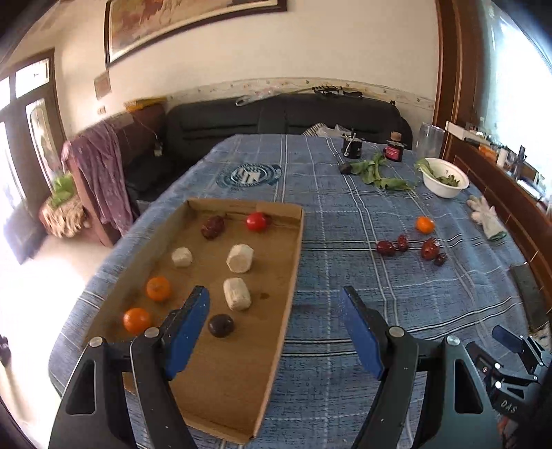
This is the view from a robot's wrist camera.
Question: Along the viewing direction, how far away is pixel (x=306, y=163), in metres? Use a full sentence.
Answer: The depth of pixel (x=306, y=163) is 0.529 metres.

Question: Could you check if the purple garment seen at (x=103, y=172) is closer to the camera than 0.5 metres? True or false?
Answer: False

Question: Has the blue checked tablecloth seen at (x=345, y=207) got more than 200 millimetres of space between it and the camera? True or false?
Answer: True

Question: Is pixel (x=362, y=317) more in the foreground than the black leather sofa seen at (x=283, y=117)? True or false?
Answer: True

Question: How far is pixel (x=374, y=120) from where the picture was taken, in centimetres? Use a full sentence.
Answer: Seen from the camera, pixel (x=374, y=120) lies at a depth of 115.7 centimetres.

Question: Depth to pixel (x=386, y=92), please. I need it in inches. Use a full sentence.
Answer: Looking through the camera, pixel (x=386, y=92) is about 46.3 inches away.

